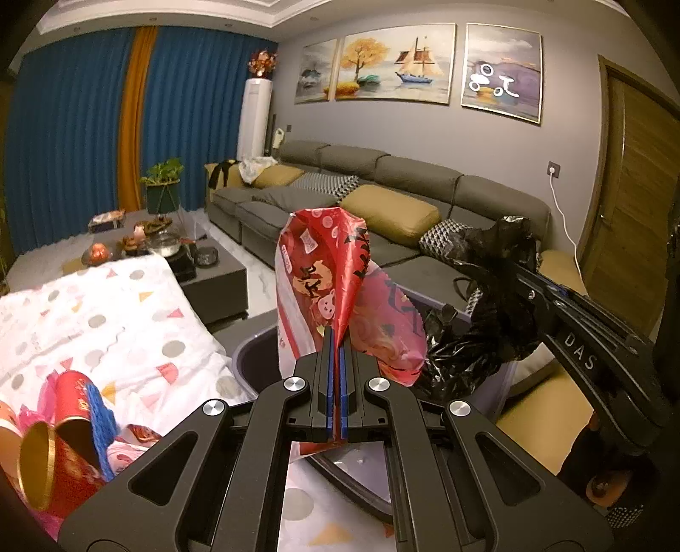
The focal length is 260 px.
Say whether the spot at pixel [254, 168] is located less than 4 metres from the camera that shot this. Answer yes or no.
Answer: Yes.
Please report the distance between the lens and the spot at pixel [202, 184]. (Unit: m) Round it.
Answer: 2.8 metres.
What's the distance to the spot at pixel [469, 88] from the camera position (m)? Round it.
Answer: 1.3 metres.
